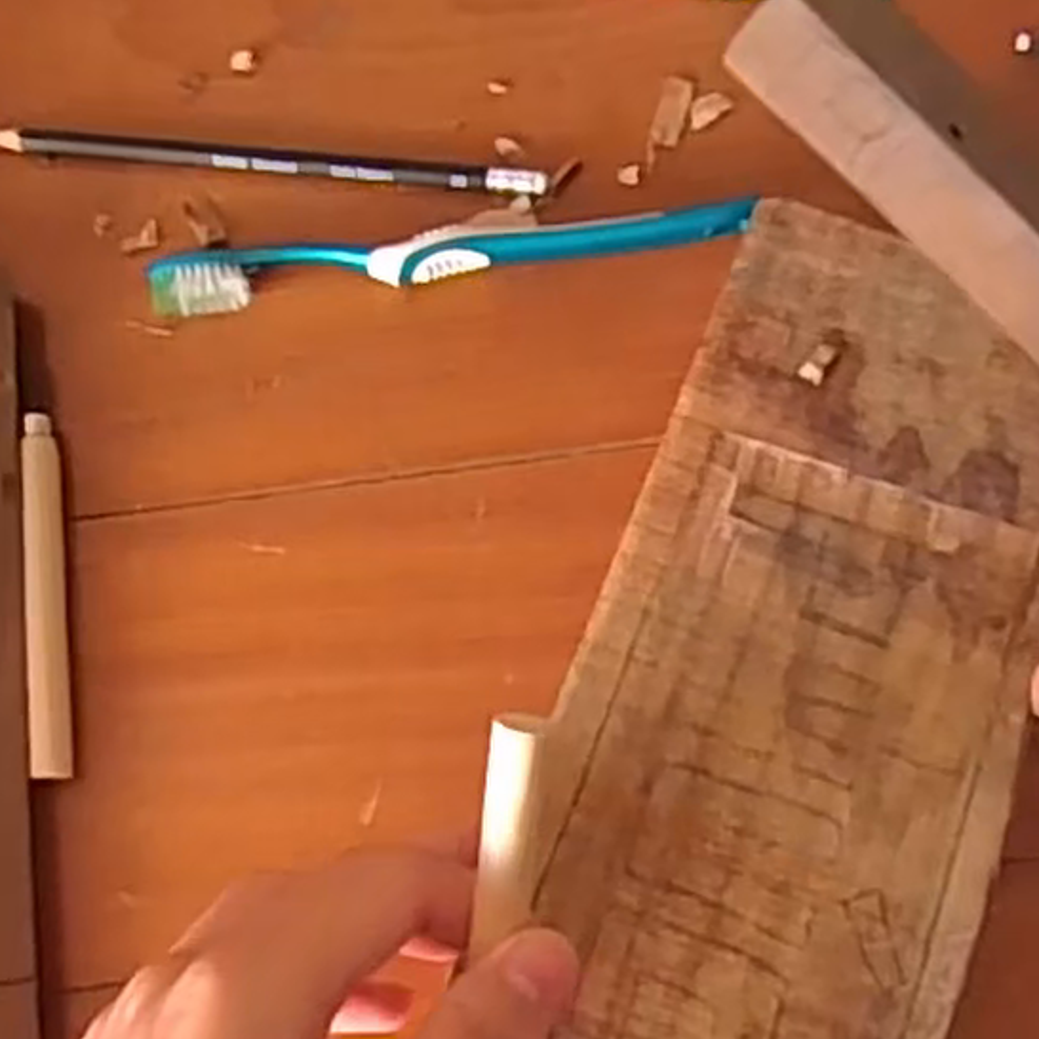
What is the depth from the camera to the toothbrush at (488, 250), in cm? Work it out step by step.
Edges: (149, 292), (757, 204)
Actual size across the line of sight: about 18.4 cm
Apparent size = sqrt((757 - 149)^2 + (292 - 204)^2) = 614 px
Focal length: about 1320 px
Depth = focal length * actual size / apparent size = 1320 * 18.4 / 614 = 39.6 cm
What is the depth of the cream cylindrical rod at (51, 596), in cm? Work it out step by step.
Edges: (37, 412), (53, 783)
Actual size across the line of sight: about 10.6 cm
Apparent size = sqrt((53 - 37)^2 + (783 - 412)^2) = 371 px
Depth = focal length * actual size / apparent size = 1320 * 10.6 / 371 = 37.7 cm
